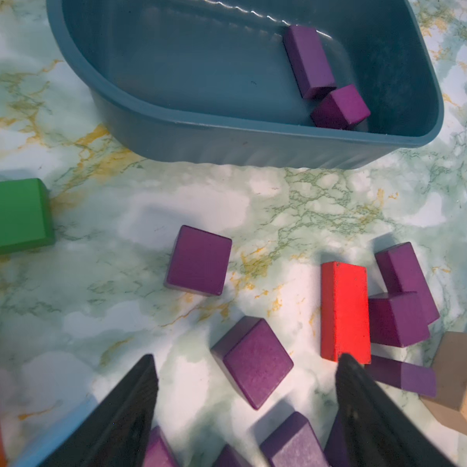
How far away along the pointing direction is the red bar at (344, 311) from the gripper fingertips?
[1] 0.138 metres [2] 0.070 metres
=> 2
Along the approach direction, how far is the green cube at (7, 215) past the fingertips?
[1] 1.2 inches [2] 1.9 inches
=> 2
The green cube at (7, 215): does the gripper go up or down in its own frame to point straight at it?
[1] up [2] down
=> 1
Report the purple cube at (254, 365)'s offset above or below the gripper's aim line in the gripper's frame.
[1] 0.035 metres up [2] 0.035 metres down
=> 2
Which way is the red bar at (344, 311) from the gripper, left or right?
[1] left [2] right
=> 2
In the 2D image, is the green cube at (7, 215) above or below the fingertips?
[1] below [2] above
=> 2
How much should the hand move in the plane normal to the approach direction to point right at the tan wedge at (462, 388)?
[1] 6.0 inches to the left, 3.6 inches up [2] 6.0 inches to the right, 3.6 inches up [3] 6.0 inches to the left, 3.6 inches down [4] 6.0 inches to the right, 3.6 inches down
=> 4
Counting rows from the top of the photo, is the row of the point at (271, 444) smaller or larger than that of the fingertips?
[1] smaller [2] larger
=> 2
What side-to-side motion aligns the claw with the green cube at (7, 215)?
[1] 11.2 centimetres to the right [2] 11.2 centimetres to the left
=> 2
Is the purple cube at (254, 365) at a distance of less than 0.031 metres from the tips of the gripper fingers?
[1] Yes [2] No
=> 2
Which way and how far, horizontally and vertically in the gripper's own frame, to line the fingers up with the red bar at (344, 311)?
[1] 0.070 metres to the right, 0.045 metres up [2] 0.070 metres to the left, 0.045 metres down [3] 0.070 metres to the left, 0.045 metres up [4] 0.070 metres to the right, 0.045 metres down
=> 4
